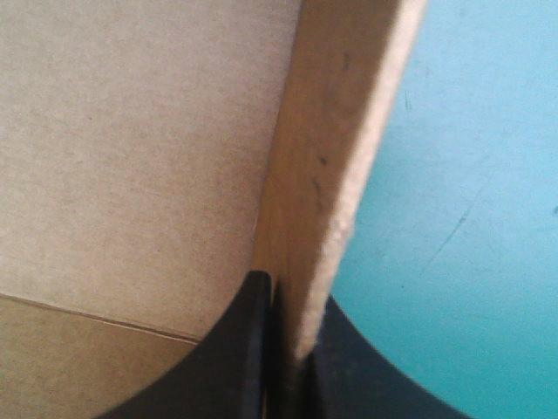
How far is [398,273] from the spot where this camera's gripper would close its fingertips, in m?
0.08

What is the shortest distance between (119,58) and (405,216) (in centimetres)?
13.3

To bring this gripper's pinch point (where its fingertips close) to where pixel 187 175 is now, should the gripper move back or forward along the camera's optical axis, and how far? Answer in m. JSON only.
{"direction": "forward", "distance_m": 0.060}

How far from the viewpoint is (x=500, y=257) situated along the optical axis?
184mm

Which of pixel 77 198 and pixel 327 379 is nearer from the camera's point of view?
pixel 327 379

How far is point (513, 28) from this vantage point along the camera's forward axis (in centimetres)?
16.0

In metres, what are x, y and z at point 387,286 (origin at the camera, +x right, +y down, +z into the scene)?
(0.048, 0.043, 0.191)

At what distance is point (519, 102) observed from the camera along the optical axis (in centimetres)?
16.7

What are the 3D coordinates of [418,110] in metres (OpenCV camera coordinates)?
(0.055, -0.031, 0.170)

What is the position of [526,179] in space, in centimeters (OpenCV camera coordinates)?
(10.0, -0.4, 17.5)

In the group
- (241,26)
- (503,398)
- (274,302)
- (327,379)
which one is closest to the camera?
(327,379)

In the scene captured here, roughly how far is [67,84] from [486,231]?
0.18m

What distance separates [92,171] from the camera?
0.607 feet

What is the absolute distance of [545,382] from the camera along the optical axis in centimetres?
19.9

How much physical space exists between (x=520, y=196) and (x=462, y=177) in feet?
0.08

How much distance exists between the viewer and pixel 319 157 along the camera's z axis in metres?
0.09

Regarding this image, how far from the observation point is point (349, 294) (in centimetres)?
19.4

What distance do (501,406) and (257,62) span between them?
0.630ft

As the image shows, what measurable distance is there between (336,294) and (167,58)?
0.406ft

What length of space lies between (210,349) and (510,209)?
0.484 ft

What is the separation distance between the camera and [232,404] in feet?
0.20

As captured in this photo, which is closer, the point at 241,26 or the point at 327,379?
the point at 327,379

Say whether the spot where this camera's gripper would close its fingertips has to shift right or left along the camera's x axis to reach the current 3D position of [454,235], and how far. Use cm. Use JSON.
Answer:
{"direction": "right", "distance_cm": 7.3}

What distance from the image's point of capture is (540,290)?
0.19m

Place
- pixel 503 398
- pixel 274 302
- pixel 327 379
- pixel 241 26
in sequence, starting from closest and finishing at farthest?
1. pixel 327 379
2. pixel 274 302
3. pixel 241 26
4. pixel 503 398

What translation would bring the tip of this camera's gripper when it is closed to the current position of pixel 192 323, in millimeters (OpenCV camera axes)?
(-41, 30, 79)
